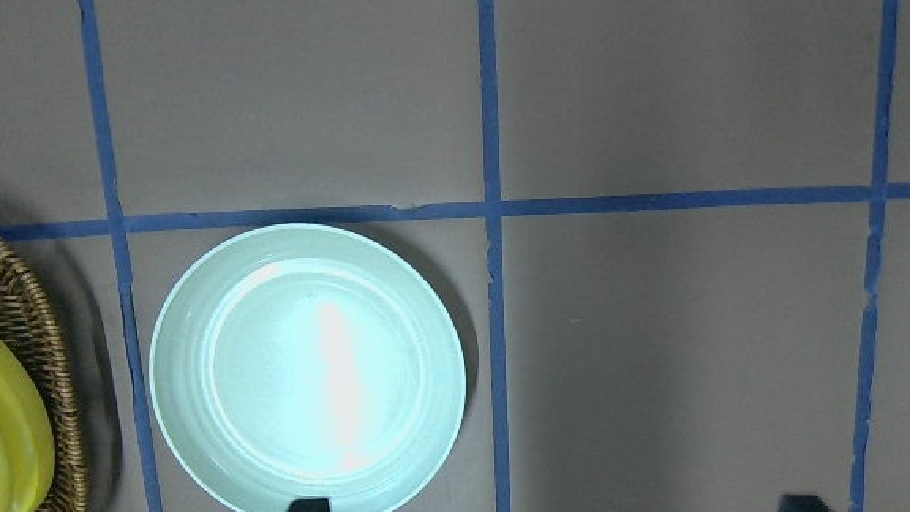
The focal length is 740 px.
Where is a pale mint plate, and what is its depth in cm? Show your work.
Pixel: (307, 376)
Edges: (147, 365), (467, 386)
Span in pixels = sqrt((467 - 147)^2 + (386 - 365)^2) = 321 px
True span: about 20.0 cm
Distance = focal length * true span / span in pixels = 740 * 20.0 / 321 = 46.1 cm
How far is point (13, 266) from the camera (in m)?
0.441
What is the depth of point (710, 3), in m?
0.436
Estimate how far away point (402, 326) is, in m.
0.467
